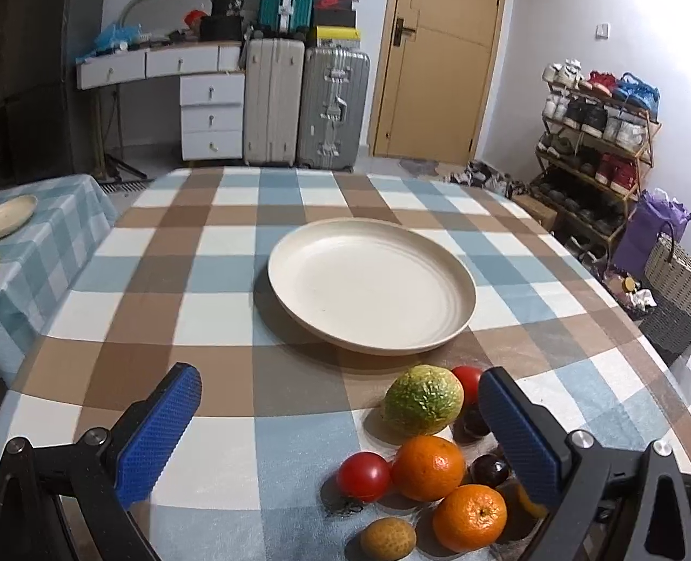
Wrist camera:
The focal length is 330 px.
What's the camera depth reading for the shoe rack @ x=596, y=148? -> ~1313 millimeters
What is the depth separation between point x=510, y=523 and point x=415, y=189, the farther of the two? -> ~430 millimeters
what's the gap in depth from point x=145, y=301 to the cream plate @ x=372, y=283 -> ~63 millimeters
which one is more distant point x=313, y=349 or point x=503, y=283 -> point x=503, y=283
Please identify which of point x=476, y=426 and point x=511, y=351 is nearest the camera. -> point x=476, y=426
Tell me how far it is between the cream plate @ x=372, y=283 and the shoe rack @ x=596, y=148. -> ~1801 millimeters
